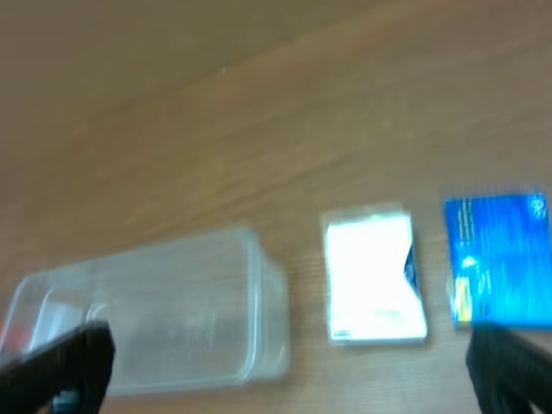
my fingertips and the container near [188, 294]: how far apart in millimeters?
384

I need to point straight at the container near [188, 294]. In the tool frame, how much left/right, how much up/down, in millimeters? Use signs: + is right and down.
(-120, 216)

